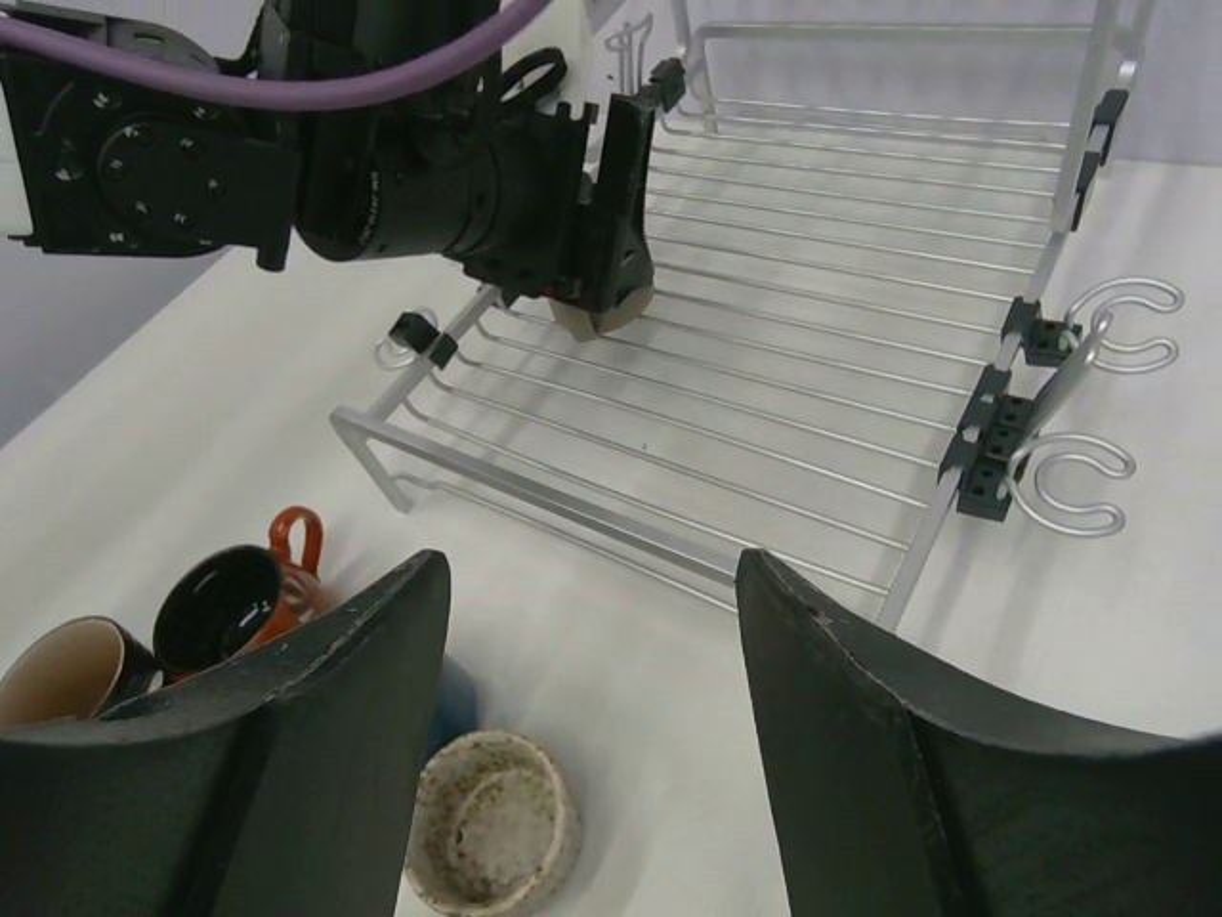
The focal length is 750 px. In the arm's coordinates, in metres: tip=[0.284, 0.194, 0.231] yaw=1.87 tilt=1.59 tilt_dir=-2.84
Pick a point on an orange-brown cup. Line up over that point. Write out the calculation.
Orange-brown cup: at (249, 593)
Going straight down, the gripper lands at: (720, 848)
Error right in the picture ≈ -0.245 m
Error up in the picture ≈ 0.134 m
Picture right, in the arm's axes = (cos(yaw), sin(yaw)) = (cos(1.87), sin(1.87)) = (-0.295, 0.956)
Picture up, in the arm's axes = (-sin(yaw), cos(yaw)) = (-0.956, -0.295)
Move = error right · picture right + error up · picture up = -0.245 · (-0.295, 0.956) + 0.134 · (-0.956, -0.295) = (-0.056, -0.274) m
Target = tip + move = (0.284, 0.194) + (-0.056, -0.274) = (0.228, -0.080) m
Length of the move = √((-0.056)² + (-0.274)²) = 0.280 m
Lined up before the move (within 0.02 m)? 0.280 ≥ 0.02, so no
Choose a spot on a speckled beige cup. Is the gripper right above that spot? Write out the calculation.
Speckled beige cup: at (493, 845)
Going straight down, the gripper lands at: (720, 848)
Error right in the picture ≈ -0.099 m
Error up in the picture ≈ 0.005 m
Picture right, in the arm's axes = (cos(yaw), sin(yaw)) = (cos(1.87), sin(1.87)) = (-0.295, 0.956)
Picture up, in the arm's axes = (-sin(yaw), cos(yaw)) = (-0.956, -0.295)
Move = error right · picture right + error up · picture up = -0.099 · (-0.295, 0.956) + 0.005 · (-0.956, -0.295) = (0.024, -0.096) m
Target = tip + move = (0.284, 0.194) + (0.024, -0.096) = (0.308, 0.098) m
Length of the move = √(0.024² + (-0.096)²) = 0.099 m
Lined up (within 0.02 m)? 0.099 ≥ 0.02, so no
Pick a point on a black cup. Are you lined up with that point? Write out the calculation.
Black cup: at (86, 667)
Going straight down, the gripper lands at: (720, 848)
Error right in the picture ≈ -0.307 m
Error up in the picture ≈ 0.086 m
Picture right, in the arm's axes = (cos(yaw), sin(yaw)) = (cos(1.87), sin(1.87)) = (-0.295, 0.956)
Picture up, in the arm's axes = (-sin(yaw), cos(yaw)) = (-0.956, -0.295)
Move = error right · picture right + error up · picture up = -0.307 · (-0.295, 0.956) + 0.086 · (-0.956, -0.295) = (0.008, -0.319) m
Target = tip + move = (0.284, 0.194) + (0.008, -0.319) = (0.292, -0.125) m
Length of the move = √(0.008² + (-0.319)²) = 0.319 m
Lined up (within 0.02 m)? 0.319 ≥ 0.02, so no
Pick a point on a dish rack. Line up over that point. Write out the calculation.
Dish rack: at (804, 402)
Going straight down, the gripper lands at: (720, 848)
Error right in the picture ≈ 0.074 m
Error up in the picture ≈ 0.236 m
Picture right, in the arm's axes = (cos(yaw), sin(yaw)) = (cos(1.87), sin(1.87)) = (-0.295, 0.956)
Picture up, in the arm's axes = (-sin(yaw), cos(yaw)) = (-0.956, -0.295)
Move = error right · picture right + error up · picture up = 0.074 · (-0.295, 0.956) + 0.236 · (-0.956, -0.295) = (-0.247, 0.001) m
Target = tip + move = (0.284, 0.194) + (-0.247, 0.001) = (0.037, 0.195) m
Length of the move = √((-0.247)² + 0.001²) = 0.247 m
Lined up before the move (within 0.02 m)? 0.247 ≥ 0.02, so no
